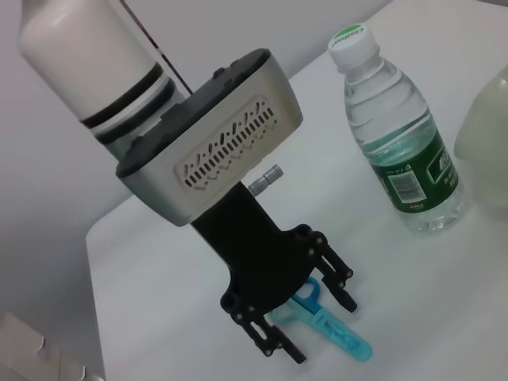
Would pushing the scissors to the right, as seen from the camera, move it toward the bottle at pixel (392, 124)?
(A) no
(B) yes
(B)
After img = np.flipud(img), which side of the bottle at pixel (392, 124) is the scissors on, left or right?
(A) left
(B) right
(A)
